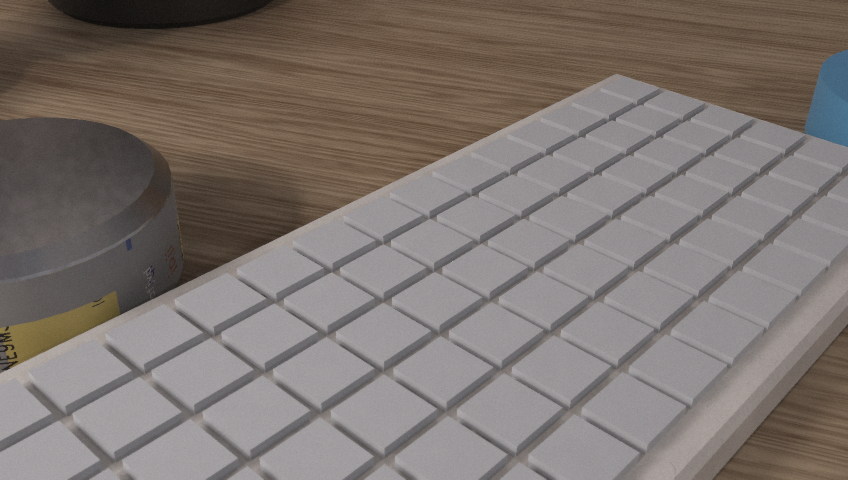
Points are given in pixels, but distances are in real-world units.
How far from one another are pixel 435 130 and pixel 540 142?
58 mm

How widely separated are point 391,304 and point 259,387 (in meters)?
0.045

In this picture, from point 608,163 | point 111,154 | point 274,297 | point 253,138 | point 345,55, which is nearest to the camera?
point 274,297

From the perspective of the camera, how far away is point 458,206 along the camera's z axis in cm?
26.5

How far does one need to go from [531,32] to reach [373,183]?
6.77 inches

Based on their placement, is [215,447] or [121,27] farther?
[121,27]

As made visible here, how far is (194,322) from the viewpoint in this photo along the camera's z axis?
221mm

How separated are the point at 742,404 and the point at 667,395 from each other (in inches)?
0.65

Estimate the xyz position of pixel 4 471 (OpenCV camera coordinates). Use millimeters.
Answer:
(-81, 45, 175)

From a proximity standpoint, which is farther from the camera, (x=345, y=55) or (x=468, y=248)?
(x=345, y=55)

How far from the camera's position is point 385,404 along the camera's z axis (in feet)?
0.634

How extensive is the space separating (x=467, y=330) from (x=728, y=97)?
0.720 feet

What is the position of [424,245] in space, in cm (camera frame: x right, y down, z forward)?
(0.0, 0.2, 24.7)

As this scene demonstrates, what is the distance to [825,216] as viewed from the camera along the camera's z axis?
26.5 cm

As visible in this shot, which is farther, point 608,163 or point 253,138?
point 253,138

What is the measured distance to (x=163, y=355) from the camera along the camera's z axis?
0.206m

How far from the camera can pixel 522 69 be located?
403mm

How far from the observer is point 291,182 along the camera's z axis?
31.0 centimetres

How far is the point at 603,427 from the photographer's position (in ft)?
0.630

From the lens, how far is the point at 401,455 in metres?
0.181

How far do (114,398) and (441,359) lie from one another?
0.072m

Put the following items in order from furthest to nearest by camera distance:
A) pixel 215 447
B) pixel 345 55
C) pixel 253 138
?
1. pixel 345 55
2. pixel 253 138
3. pixel 215 447

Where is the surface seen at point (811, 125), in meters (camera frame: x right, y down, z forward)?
(0.148, -0.044, 0.345)
